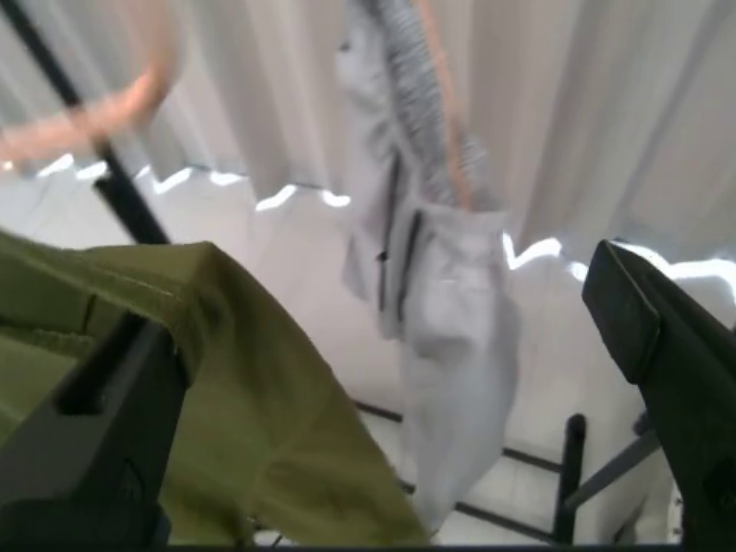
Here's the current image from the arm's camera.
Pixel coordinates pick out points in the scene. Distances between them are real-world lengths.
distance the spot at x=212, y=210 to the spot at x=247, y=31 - 58.2 cm
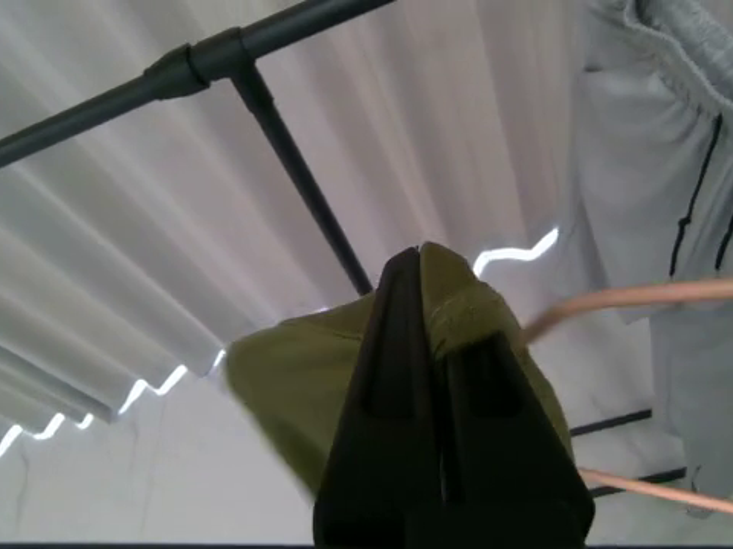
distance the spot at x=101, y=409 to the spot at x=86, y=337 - 35.2 cm
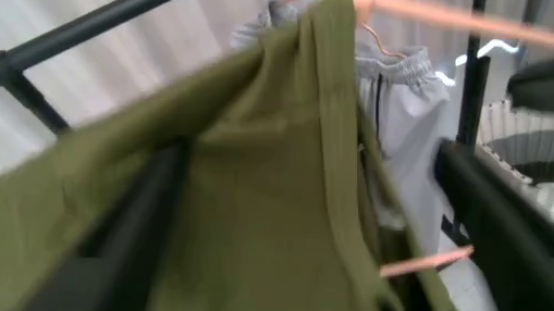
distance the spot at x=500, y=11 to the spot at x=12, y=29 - 196.4 cm
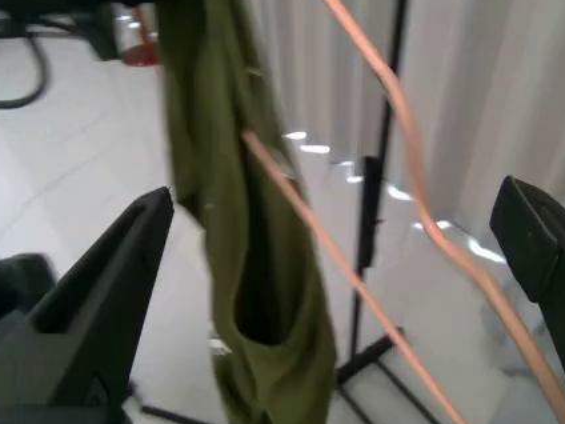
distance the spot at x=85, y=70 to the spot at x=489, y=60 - 250.5 cm
